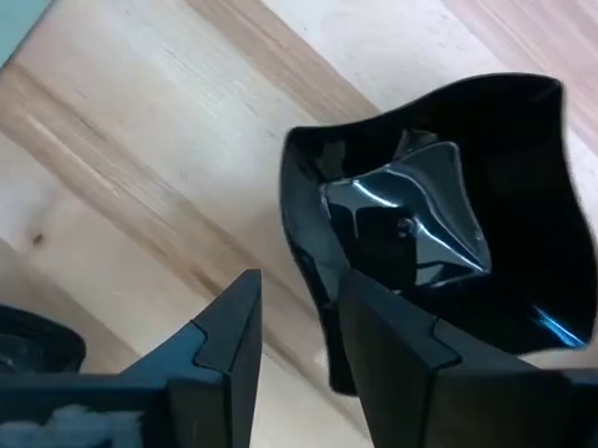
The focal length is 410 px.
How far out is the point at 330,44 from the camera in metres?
0.148

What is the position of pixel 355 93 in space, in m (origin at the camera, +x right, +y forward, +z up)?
(0.020, 0.150, 0.048)

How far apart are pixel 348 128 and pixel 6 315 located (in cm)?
13.3

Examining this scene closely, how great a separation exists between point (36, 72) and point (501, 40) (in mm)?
170

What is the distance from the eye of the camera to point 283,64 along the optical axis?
147 millimetres

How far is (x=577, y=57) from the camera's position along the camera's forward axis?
0.155 meters

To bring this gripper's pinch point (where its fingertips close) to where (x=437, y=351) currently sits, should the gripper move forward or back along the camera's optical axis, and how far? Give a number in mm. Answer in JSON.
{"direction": "back", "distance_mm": 43}

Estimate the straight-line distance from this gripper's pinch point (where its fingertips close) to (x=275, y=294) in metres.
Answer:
0.048

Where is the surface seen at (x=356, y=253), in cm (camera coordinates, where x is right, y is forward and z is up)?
(2.0, 14.5, -1.0)

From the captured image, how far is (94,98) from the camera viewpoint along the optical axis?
0.144m

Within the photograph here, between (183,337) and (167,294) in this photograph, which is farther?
(167,294)

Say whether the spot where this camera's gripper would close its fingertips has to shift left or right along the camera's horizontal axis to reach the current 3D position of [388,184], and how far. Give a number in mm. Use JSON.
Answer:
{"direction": "right", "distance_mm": 28}

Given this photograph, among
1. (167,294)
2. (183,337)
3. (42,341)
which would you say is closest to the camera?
(183,337)

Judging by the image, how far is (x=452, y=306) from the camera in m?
0.145

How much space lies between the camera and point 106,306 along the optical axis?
0.496ft

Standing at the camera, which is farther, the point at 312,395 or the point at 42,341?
the point at 312,395

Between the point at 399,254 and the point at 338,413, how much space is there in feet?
0.227

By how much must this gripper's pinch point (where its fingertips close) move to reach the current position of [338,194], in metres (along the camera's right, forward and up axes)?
(0.011, 0.035, 0.028)

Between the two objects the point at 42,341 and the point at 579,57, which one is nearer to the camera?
the point at 42,341

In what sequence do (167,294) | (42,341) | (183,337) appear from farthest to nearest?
1. (167,294)
2. (42,341)
3. (183,337)

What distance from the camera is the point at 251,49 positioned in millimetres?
146

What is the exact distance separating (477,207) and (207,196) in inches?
3.80

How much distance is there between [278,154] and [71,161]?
0.252ft

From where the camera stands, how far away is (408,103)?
5.61 inches

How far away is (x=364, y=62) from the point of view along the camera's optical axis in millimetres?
150

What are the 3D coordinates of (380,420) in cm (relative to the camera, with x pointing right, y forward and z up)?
(1.6, 8.1, -3.9)

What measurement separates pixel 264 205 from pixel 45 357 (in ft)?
0.303
